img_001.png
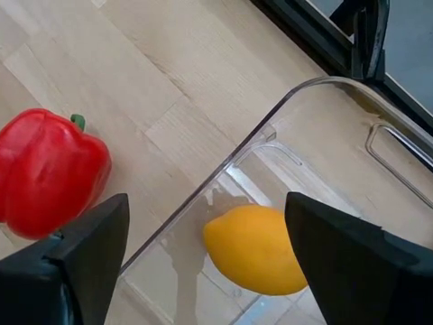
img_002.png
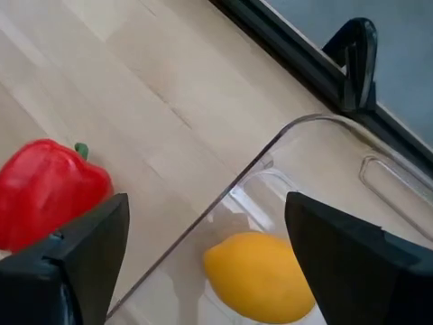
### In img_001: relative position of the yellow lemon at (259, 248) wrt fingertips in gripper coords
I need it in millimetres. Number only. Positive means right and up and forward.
(40, -58, 55)

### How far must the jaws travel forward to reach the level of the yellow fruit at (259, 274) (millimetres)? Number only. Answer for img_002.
52

